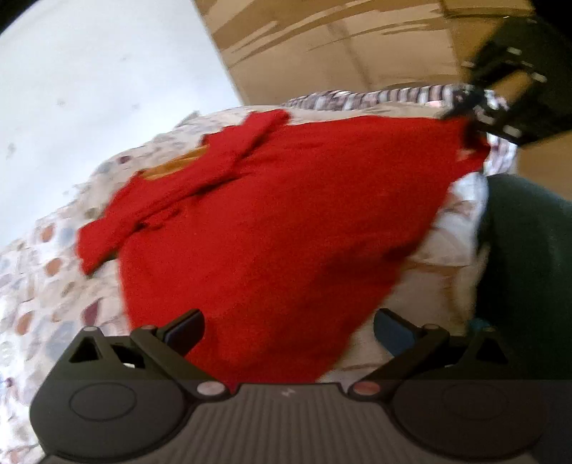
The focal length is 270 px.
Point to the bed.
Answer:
[47, 250]

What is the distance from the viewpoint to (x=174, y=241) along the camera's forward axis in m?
0.27

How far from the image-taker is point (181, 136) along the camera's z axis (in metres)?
0.69

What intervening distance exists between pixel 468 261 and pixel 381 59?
34.77 inches

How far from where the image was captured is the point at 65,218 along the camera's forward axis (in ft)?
1.55

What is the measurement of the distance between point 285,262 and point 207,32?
5.905 ft

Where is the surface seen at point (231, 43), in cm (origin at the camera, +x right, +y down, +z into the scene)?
(-33.6, -117.6, 116.7)

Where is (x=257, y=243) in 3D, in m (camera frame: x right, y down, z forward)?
(-0.025, -0.002, 0.205)

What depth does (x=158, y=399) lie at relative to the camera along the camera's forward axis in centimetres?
5.0

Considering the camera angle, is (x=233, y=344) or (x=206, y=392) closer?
(x=206, y=392)

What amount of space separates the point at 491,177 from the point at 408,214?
0.603 feet

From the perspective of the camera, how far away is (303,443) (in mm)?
41

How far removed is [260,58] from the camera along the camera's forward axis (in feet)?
3.69

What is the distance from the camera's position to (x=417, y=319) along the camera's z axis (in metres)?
0.14

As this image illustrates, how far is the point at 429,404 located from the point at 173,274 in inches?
9.26

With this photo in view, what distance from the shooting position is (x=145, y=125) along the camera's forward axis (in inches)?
48.98

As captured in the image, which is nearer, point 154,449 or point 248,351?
point 154,449

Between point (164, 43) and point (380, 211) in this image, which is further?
point (164, 43)
